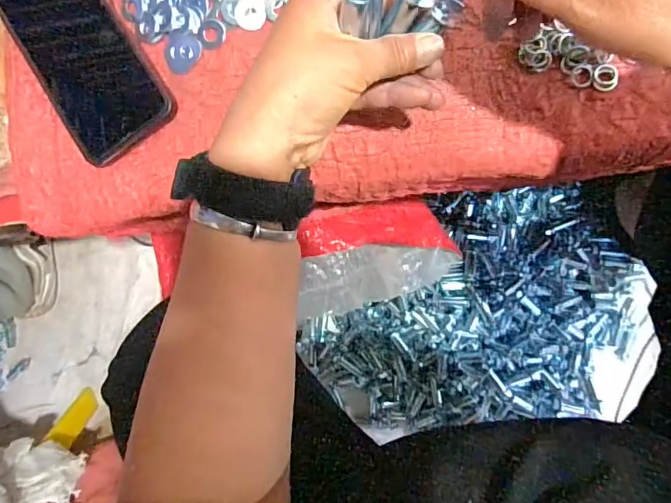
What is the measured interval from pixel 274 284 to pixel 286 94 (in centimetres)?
10.0

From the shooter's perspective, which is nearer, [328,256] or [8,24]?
[8,24]

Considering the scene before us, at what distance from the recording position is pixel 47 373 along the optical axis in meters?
0.882

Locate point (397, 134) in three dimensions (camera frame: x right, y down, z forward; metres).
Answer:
(0.042, -0.081, 0.325)

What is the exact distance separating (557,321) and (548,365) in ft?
0.214

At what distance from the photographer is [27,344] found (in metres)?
0.881

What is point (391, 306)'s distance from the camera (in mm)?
727

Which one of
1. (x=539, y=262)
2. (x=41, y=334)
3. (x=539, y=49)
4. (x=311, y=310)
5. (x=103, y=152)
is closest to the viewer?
(x=539, y=49)

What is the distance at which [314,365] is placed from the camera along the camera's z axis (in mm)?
808

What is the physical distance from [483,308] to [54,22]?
584 millimetres

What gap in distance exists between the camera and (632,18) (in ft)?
0.628

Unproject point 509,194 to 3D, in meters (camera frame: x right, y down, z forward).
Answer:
(0.247, -0.085, 0.692)

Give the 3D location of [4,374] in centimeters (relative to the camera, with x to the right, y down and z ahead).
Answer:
(-60.5, 21.9, 88.8)

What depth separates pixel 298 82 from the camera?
0.733 ft

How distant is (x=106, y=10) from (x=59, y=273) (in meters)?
0.653

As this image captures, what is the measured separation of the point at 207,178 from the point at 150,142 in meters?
0.137

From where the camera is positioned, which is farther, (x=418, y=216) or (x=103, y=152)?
(x=418, y=216)

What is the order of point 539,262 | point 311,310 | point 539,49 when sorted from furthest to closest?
point 539,262 > point 311,310 > point 539,49

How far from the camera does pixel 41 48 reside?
0.332 meters

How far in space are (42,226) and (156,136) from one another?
12.1 cm

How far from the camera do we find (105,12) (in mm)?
335

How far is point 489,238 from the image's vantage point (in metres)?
0.677

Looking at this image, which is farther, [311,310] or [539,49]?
[311,310]
